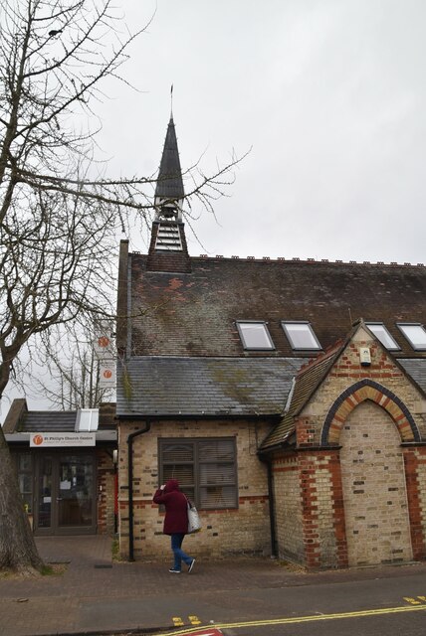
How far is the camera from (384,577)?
9.95 metres

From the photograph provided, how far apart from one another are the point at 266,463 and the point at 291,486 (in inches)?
60.1

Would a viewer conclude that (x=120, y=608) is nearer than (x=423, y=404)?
Yes

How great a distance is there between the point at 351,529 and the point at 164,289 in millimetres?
9336

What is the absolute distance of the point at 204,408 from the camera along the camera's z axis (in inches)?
508

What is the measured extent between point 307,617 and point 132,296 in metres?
11.3

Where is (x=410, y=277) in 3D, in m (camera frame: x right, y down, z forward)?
(7.19, -1.47, 20.80)

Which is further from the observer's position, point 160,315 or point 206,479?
point 160,315

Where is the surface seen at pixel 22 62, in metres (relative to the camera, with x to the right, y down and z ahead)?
(-2.94, -3.96, 8.82)

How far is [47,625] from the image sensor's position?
7141mm

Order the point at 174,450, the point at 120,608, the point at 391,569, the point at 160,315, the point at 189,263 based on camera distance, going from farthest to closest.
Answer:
the point at 189,263, the point at 160,315, the point at 174,450, the point at 391,569, the point at 120,608

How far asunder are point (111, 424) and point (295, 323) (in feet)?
26.3

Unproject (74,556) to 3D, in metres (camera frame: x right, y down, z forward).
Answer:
(-3.26, 5.60, 13.41)

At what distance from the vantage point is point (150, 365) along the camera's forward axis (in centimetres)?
1428

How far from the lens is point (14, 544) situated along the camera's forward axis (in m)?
10.5

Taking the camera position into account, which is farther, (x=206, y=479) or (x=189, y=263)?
(x=189, y=263)

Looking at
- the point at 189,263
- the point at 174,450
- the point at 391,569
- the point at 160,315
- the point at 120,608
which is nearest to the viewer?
the point at 120,608

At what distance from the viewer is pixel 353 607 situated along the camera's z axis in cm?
776

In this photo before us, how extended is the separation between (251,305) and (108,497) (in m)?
7.78

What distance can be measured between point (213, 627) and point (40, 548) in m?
9.49

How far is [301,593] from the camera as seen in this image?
876 centimetres

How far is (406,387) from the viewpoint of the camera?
476 inches

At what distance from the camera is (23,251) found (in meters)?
9.34
